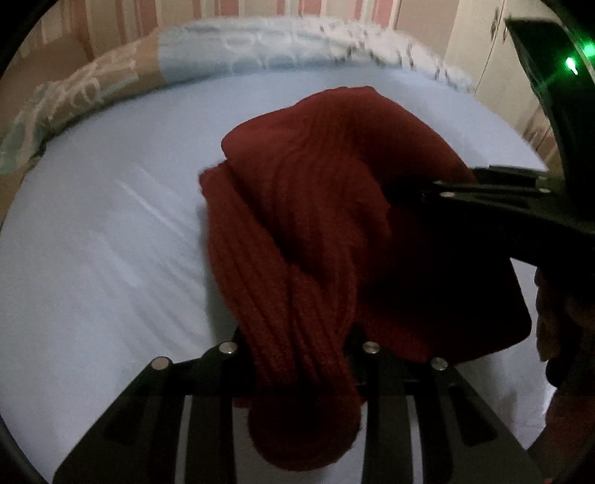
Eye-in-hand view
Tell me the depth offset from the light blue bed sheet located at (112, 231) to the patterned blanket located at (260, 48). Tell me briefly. 237 millimetres, approximately.
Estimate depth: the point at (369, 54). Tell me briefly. It's 510 millimetres away.
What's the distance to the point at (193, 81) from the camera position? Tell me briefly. I'd say 479 millimetres.
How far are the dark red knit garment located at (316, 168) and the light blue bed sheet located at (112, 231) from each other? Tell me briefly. Best guess: 257 millimetres.
